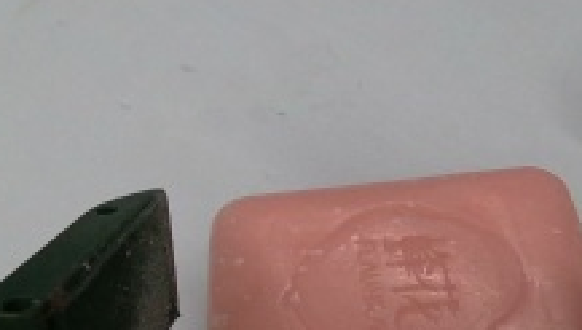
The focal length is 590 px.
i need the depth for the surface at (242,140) The surface at (242,140) appears at a camera distance of 17.1cm.
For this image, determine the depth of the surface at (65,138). Along the camera's viewing axis, the surface at (65,138) is 18.0cm out.
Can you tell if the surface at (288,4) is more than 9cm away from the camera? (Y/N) Y
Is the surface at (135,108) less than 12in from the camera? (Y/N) Y
